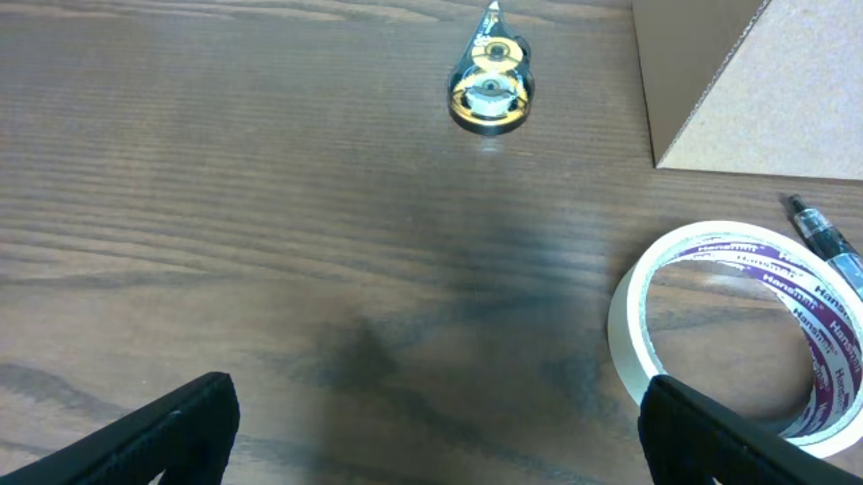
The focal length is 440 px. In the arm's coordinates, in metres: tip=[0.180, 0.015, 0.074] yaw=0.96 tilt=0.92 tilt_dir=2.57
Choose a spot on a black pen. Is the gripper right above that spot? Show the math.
Black pen: at (828, 244)
Going straight down, the gripper lands at: (441, 427)
Error right in the picture ≈ 0.173 m
Error up in the picture ≈ 0.076 m
Picture right, in the arm's axes = (cos(yaw), sin(yaw)) = (cos(0.96), sin(0.96)) = (0.574, 0.819)
Picture up, in the arm's axes = (-sin(yaw), cos(yaw)) = (-0.819, 0.574)
Move = error right × picture right + error up × picture up = 0.173 × (0.574, 0.819) + 0.076 × (-0.819, 0.574) = (0.037, 0.185) m
Goal = tip + move = (0.180, 0.015) + (0.037, 0.185) = (0.217, 0.200) m
Distance to move = √(0.037² + 0.185²) = 0.189 m
Lined up (within 0.02 m)? 0.189 ≥ 0.02, so no
